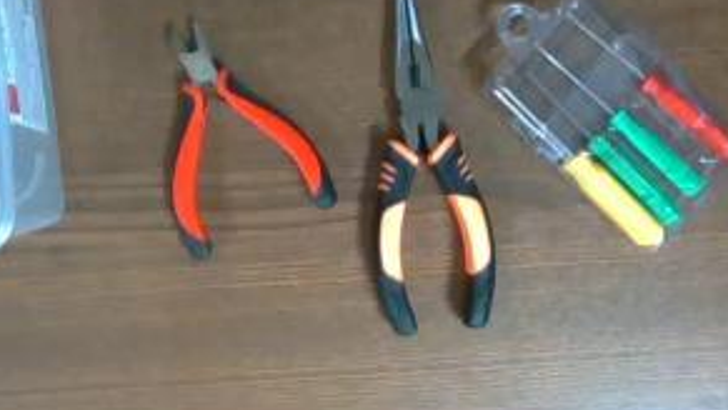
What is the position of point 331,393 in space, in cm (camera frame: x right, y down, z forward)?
(-1.6, 9.1, 39.7)

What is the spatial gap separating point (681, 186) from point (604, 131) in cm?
4.5

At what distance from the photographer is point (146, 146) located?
0.391m

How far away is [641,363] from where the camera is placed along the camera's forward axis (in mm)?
404

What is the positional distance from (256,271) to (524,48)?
170 millimetres

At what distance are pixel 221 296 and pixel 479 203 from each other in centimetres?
13.1

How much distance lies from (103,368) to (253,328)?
7.5 cm

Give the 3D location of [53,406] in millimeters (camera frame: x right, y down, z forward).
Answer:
(-151, 98, 391)

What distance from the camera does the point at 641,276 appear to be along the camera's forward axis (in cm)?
40.3

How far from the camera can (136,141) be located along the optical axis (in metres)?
0.391

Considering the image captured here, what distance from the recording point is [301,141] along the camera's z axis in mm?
386

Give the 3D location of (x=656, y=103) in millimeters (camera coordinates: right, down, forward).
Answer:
(141, -49, 397)

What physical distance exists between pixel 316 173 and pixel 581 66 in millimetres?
140

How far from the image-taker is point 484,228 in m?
0.385

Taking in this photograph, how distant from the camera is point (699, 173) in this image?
1.301 feet

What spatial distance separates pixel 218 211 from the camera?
393mm

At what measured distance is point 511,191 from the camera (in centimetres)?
40.0

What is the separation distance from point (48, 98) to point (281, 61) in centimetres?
11.2
